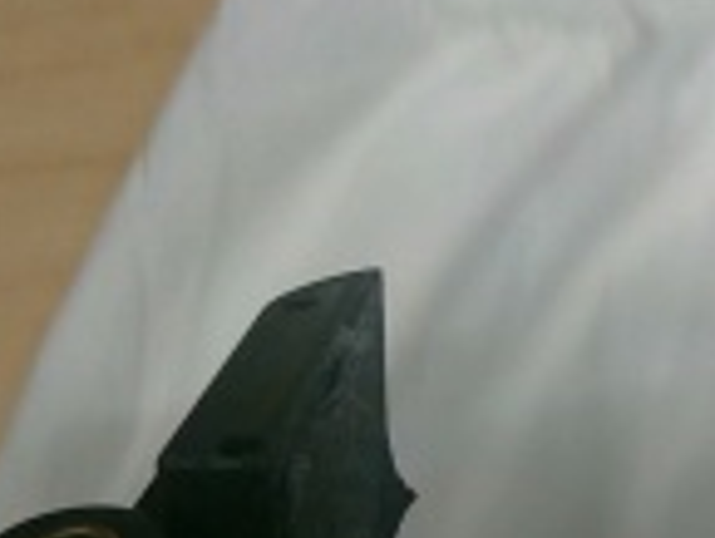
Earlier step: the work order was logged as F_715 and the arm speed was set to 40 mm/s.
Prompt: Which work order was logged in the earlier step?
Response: The work order was logged as F_715.

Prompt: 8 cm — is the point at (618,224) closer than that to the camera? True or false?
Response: False

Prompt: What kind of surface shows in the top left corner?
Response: It is a light brown surface that looks like wood.

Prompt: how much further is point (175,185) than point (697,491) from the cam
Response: Around 4.4 cm

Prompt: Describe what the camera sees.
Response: A pale, softly creased fabric covers most of the view, with a light brown, wood-like surface showing at the upper left. A dark, angular gripper finger comes up from the bottom edge. The picture is rather blurry.

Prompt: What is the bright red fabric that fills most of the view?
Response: The fabric is white or pale grey, not red.

